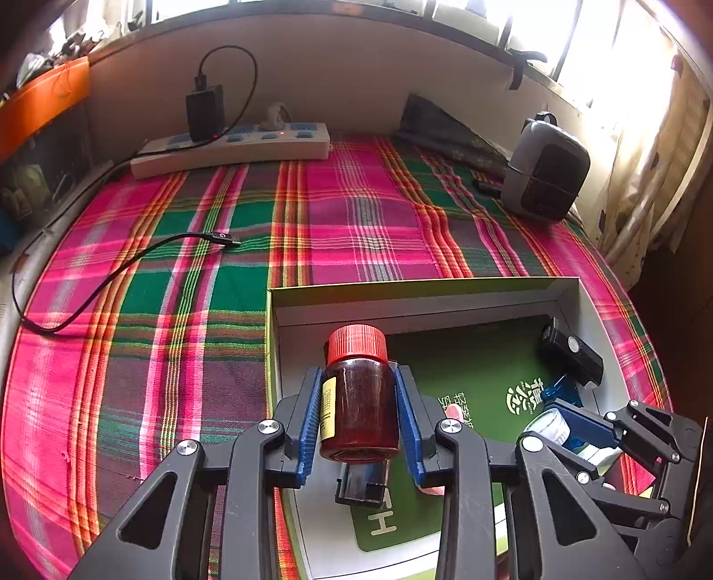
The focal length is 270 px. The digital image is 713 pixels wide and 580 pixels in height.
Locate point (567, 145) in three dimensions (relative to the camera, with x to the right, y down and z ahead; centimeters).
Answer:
(24.9, -18.6, 20.9)

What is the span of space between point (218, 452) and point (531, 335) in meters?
0.213

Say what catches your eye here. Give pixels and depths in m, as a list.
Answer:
- red cap [358,344]: 0.114 m
- green-lined box [445,294]: 0.160 m

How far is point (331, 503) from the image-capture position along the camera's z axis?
10.4cm

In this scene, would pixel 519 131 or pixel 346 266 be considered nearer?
pixel 346 266

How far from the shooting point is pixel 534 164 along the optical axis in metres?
0.237

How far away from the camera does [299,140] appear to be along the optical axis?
0.269 m

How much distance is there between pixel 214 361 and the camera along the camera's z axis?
0.450ft

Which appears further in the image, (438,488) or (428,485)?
(438,488)

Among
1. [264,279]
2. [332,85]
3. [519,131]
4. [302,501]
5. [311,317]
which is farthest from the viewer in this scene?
[519,131]

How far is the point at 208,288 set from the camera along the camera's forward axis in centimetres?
16.3

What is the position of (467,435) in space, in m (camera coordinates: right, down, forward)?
(0.034, 0.040, 0.072)

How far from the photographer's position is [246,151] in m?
0.261

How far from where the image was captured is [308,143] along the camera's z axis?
0.894 ft

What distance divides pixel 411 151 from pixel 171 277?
353mm

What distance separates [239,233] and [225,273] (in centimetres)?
4.2

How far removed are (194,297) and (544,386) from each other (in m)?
0.248

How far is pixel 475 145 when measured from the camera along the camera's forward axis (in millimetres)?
345
